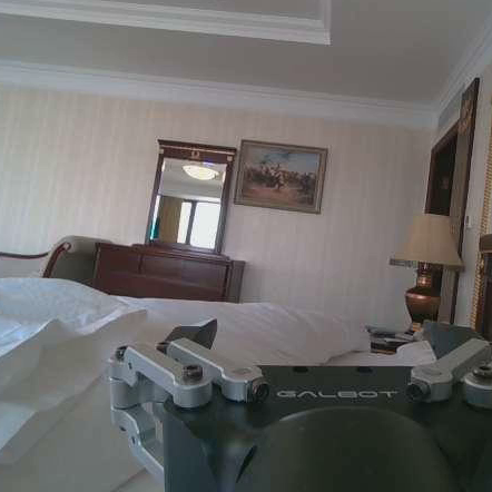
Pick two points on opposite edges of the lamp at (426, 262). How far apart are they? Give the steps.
Real size ≈ 50.6 cm
Endpoints: (414, 221), (439, 305)
Size in the image = sqrt((439 - 414)^2 + (305 - 221)^2) = 88 px
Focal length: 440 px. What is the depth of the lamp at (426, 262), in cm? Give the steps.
Distance from the camera = focal length * real size / size in the image = 440 * 50.6 / 88 = 253.0 cm
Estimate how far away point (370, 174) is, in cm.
390.9
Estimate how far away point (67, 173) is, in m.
4.055
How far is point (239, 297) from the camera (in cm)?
386.5
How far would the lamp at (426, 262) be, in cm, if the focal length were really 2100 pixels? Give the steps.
Distance from the camera = focal length * real size / size in the image = 2100 * 50.6 / 88 = 1207.5 cm
